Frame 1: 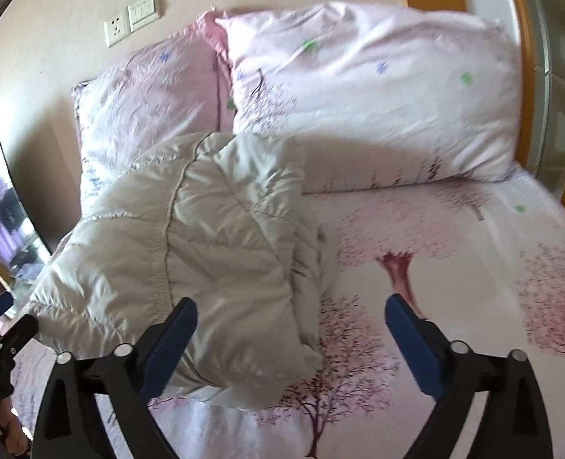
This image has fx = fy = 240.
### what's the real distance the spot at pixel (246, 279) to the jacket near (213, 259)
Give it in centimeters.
2.4 cm

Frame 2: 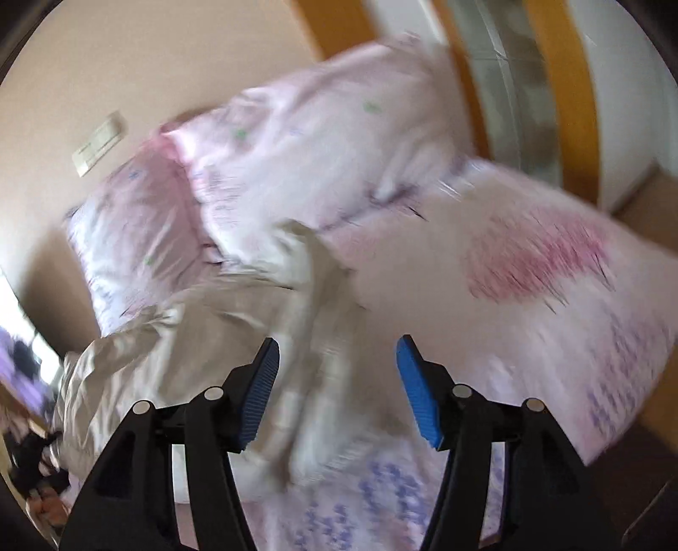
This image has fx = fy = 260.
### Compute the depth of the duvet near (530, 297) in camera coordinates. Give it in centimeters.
20.2 cm

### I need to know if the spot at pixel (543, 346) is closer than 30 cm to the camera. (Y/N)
Y

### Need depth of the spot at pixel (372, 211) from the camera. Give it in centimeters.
47.0 cm

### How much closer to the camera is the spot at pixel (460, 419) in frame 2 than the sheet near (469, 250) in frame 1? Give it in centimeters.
15.6 cm

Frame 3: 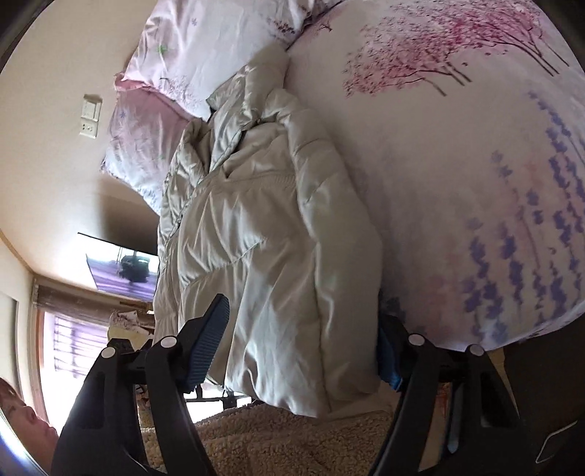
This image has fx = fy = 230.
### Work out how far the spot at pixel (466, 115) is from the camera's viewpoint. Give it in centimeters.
8.2 cm

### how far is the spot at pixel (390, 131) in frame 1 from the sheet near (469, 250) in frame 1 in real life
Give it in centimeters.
19.0 cm

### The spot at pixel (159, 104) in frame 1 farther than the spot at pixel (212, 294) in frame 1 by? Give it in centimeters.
22.1 cm

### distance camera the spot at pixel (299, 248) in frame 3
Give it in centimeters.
11.3 cm

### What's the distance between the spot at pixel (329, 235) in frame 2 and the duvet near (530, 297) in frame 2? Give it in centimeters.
33.8 cm

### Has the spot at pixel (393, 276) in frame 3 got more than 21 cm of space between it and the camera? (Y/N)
N

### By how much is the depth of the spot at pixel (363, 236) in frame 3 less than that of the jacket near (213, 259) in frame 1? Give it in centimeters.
4.8 cm

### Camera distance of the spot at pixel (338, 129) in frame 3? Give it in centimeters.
18.1 cm

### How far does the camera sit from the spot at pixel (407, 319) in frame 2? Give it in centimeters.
25.7 cm

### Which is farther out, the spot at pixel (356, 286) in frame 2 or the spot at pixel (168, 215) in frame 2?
the spot at pixel (168, 215) in frame 2

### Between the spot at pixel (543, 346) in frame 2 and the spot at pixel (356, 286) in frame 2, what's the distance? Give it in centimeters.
22.5 cm

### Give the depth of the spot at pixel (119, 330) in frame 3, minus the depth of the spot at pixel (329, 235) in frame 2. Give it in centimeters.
23.7 cm

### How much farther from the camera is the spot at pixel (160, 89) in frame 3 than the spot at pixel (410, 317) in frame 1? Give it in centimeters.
30.8 cm

